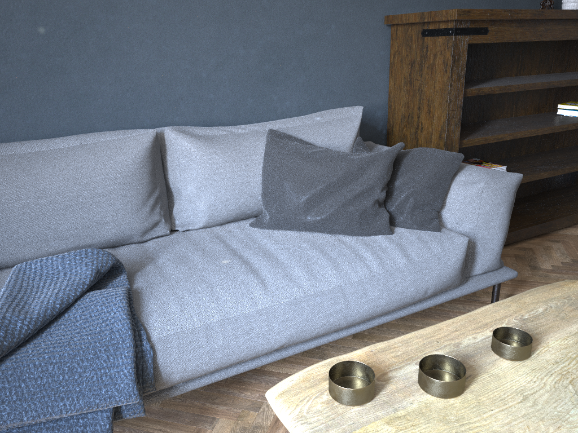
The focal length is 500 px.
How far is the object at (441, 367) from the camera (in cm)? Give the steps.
Edges: (329, 394), (531, 350)
Actual span ≈ 33.0 cm
Apparent span = √((531 - 329)² + (394 - 350)²) = 207 px
Depth = focal length × actual span / apparent span = 500 × 33.0 / 207 = 79.7 cm
